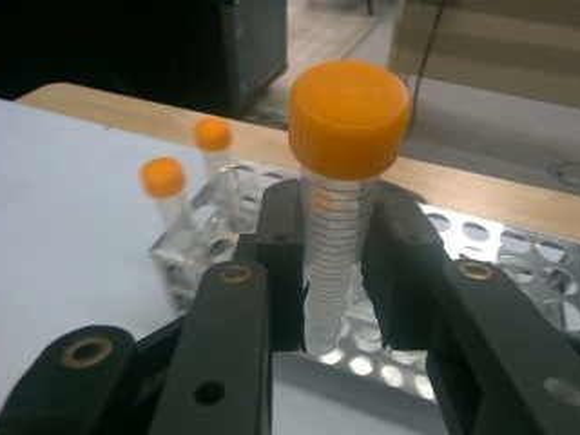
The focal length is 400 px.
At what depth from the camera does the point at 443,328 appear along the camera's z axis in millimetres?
72

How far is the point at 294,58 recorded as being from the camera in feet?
7.826

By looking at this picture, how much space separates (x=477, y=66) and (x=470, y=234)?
1.274 m

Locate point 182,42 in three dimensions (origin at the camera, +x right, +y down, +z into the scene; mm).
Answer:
(-373, -607, 1375)

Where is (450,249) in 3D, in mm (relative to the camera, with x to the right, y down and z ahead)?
(95, 19, 230)

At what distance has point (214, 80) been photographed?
59.07 inches

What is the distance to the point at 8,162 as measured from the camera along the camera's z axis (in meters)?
0.420

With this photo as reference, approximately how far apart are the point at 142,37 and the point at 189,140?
41.51 inches

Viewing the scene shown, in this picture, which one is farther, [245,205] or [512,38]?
[512,38]

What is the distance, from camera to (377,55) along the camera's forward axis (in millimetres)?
2458

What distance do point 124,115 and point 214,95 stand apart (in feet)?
3.497

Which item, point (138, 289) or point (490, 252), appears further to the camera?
point (138, 289)

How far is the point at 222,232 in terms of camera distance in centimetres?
24.1

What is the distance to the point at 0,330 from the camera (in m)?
0.276

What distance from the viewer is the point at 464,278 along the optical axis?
0.224 feet

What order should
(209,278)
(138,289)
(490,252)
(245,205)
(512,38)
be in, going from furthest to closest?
(512,38) > (138,289) > (245,205) > (490,252) > (209,278)

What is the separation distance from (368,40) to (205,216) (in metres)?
2.745

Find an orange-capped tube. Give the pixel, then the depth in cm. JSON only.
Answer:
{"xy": [338, 182], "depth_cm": 7.0}
